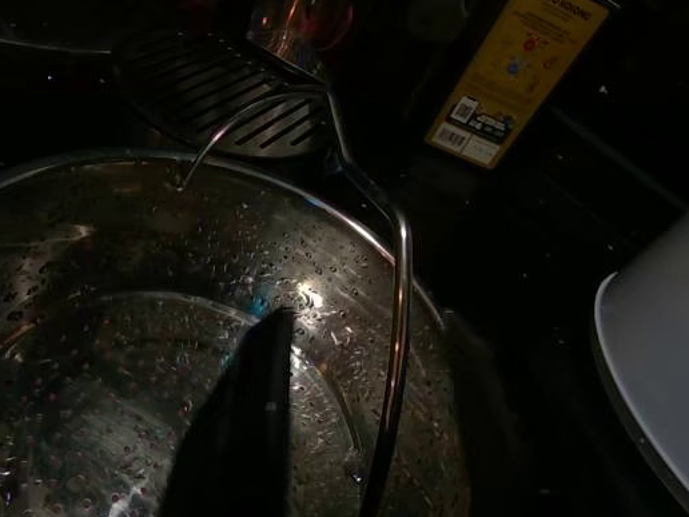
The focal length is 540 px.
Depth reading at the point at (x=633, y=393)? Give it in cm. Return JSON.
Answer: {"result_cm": 29.8}
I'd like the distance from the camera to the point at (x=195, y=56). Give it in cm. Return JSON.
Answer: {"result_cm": 32.2}
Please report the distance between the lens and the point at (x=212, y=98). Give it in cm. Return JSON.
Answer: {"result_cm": 29.9}
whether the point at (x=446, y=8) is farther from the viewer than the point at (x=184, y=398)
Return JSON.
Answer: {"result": true}
